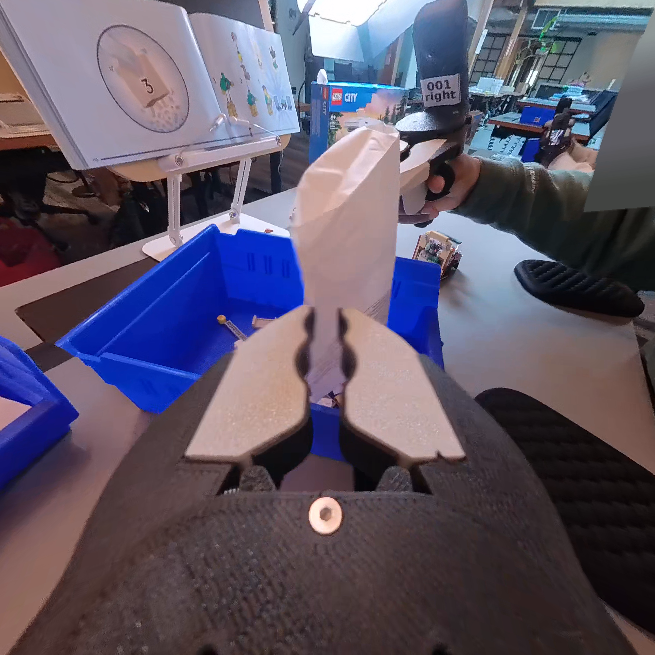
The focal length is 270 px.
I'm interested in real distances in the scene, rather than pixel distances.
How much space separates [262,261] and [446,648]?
353 mm

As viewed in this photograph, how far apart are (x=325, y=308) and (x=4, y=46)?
0.328 metres

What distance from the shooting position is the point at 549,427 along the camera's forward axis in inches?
10.50

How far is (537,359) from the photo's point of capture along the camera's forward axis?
1.177 feet

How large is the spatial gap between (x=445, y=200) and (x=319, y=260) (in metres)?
0.275

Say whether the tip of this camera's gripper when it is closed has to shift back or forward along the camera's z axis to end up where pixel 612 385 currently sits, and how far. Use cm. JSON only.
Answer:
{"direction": "forward", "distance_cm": 19.3}

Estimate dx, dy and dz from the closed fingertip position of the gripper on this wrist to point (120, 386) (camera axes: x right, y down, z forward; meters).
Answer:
(-0.170, 0.057, 0.082)

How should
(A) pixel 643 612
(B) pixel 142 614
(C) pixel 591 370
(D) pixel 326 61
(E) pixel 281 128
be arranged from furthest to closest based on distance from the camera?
(D) pixel 326 61, (E) pixel 281 128, (C) pixel 591 370, (A) pixel 643 612, (B) pixel 142 614

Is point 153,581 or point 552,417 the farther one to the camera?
point 552,417

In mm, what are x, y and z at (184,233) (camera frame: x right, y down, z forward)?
(-267, -175, 511)

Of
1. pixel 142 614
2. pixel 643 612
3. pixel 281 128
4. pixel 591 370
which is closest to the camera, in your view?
pixel 142 614

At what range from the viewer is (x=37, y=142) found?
103.8 centimetres

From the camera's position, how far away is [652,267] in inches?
13.00

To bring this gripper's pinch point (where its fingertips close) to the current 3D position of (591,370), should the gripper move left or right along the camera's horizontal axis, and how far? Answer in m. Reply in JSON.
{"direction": "right", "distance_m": 0.339}

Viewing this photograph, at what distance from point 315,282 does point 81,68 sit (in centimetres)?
31.8

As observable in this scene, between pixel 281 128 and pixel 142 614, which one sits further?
pixel 281 128

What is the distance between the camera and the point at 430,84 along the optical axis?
0.937 ft

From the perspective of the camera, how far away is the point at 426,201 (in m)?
0.316

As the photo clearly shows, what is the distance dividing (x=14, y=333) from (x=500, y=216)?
0.603 meters

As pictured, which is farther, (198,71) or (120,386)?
(198,71)

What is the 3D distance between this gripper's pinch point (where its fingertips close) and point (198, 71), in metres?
0.377

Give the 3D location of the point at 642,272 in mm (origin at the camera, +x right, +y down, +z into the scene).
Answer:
(387, -68, 338)

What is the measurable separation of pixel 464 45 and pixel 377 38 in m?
0.657

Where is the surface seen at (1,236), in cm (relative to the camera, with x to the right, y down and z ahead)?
(-141.6, -39.5, 119.5)

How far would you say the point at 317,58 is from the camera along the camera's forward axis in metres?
0.653

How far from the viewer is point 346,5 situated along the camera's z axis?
2.056ft

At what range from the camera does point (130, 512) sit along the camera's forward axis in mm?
53
